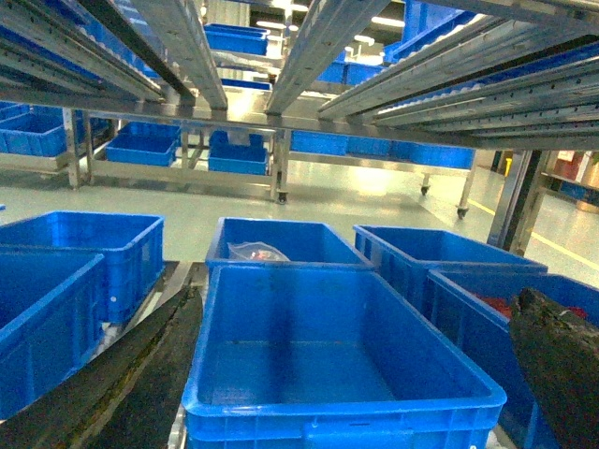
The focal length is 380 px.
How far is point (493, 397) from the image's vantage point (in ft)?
1.270

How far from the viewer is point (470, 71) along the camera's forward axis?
43.8cm

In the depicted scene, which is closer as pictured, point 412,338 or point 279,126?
point 412,338

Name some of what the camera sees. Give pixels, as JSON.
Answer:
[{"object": "clear plastic bag", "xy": [257, 251]}]

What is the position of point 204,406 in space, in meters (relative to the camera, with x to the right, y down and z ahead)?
(-0.095, 0.161, 0.343)

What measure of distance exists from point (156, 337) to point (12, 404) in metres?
0.513

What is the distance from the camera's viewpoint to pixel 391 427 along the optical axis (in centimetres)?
35.1

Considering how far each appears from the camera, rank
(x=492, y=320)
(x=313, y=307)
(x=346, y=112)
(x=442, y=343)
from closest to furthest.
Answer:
(x=442, y=343), (x=492, y=320), (x=313, y=307), (x=346, y=112)

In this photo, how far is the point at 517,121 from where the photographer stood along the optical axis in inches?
29.93

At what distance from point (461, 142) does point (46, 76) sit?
109.2 centimetres

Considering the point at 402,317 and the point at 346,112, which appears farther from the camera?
the point at 346,112

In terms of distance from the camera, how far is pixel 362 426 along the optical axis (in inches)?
13.70

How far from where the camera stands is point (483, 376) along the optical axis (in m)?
0.422

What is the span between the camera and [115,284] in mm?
768

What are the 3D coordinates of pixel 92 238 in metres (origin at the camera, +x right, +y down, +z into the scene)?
(-0.631, 0.018, 1.092)

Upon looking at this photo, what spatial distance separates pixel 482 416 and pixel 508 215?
918 millimetres

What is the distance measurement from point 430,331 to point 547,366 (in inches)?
18.70

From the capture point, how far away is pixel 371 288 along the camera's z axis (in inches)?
30.17
